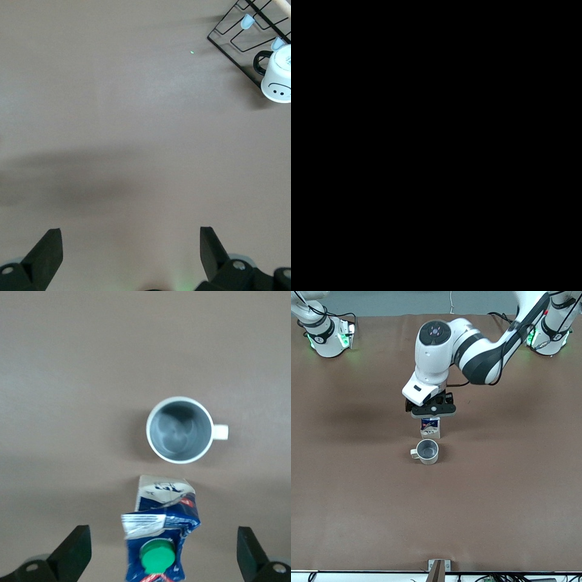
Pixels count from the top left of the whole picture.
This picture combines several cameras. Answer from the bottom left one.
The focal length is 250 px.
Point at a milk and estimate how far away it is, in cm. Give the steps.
Pixel: (159, 542)
Endpoints: (124, 531), (198, 526)
Apparent span = sqrt((198 - 124)^2 + (531 - 526)^2) = 74 px
Physical span ≈ 6.5 cm
Distance from the camera = focal length * physical span / apparent span = 250 * 6.5 / 74 = 22.0 cm
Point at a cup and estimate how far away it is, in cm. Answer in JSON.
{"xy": [179, 429], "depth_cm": 39.4}
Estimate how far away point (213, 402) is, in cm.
39.7
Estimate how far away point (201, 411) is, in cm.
31.0
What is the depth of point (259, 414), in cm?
40.6
